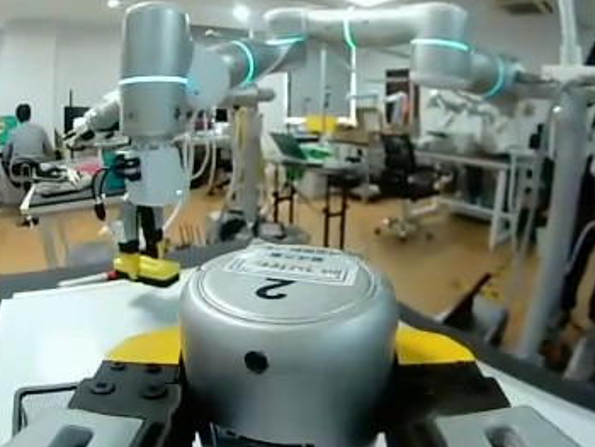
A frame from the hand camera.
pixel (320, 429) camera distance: 0.2 feet
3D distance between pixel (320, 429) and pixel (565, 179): 3.5 feet
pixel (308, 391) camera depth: 0.2 feet
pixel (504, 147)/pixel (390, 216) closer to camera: Pixel (504, 147)
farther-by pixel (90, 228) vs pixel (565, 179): 7.2 feet
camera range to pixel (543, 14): 10.4 feet
